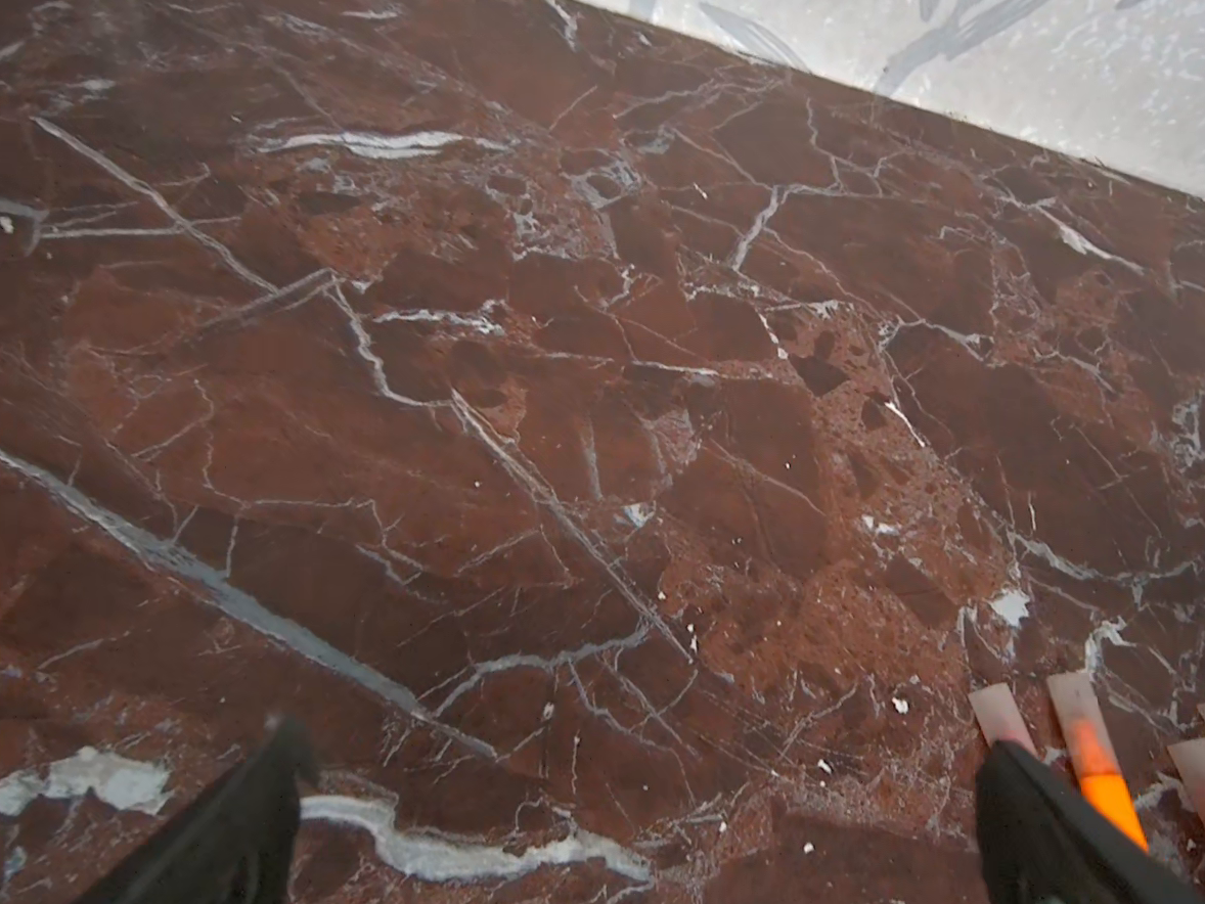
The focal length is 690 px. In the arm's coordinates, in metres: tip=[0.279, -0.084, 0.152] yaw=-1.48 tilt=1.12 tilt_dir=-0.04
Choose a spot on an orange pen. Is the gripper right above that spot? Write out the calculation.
Orange pen: pixel (1072, 698)
Going straight down, the gripper lands at: (496, 870)
Error right in the picture: about 0.230 m
Error up in the picture: about 0.057 m
Picture right, in the arm's axes = (cos(yaw), sin(yaw)) = (cos(-1.48), sin(-1.48)) = (0.091, -0.996)
Picture up, in the arm's axes = (-sin(yaw), cos(yaw)) = (0.996, 0.091)
Move = error right * picture right + error up * picture up = 0.230 * (0.091, -0.996) + 0.057 * (0.996, 0.091) = (0.078, -0.224) m
Goal = tip + move = (0.279, -0.084) + (0.078, -0.224) = (0.357, -0.308) m
Distance to move = sqrt(0.078^2 + (-0.224)^2) = 0.237 m
Lined up (within 0.02 m)? 0.237 >= 0.02, so no
